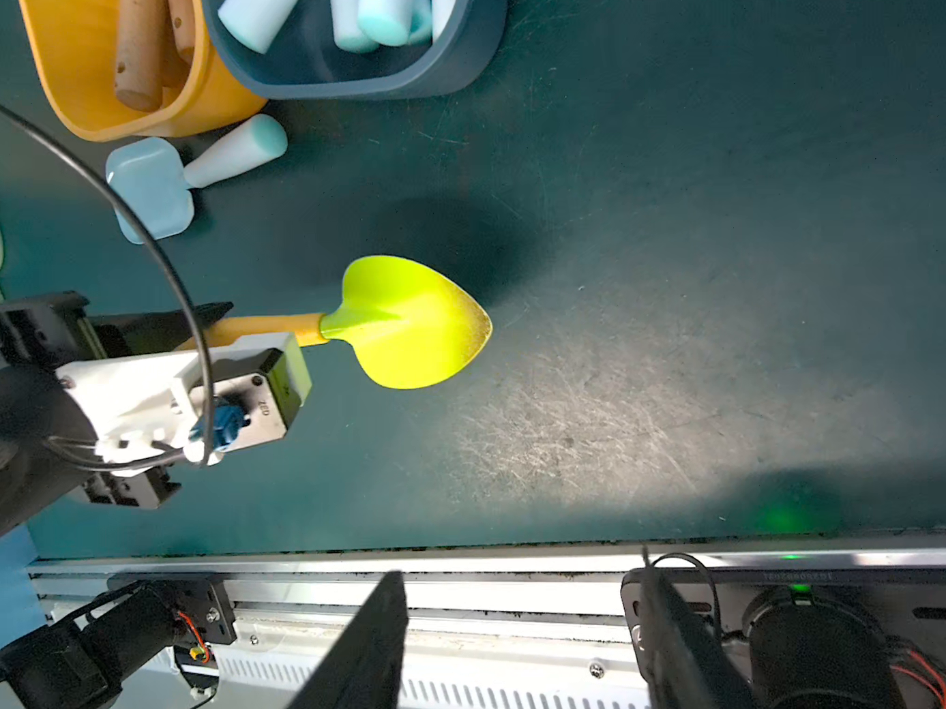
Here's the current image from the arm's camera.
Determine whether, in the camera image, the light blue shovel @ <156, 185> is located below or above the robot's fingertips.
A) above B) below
A) above
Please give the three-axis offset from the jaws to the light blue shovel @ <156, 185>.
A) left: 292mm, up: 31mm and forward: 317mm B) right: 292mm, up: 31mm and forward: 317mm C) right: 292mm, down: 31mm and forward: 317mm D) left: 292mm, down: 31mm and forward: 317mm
A) left: 292mm, up: 31mm and forward: 317mm
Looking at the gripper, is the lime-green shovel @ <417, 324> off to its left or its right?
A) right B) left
B) left
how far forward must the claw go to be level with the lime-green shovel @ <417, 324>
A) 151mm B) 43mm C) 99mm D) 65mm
A) 151mm
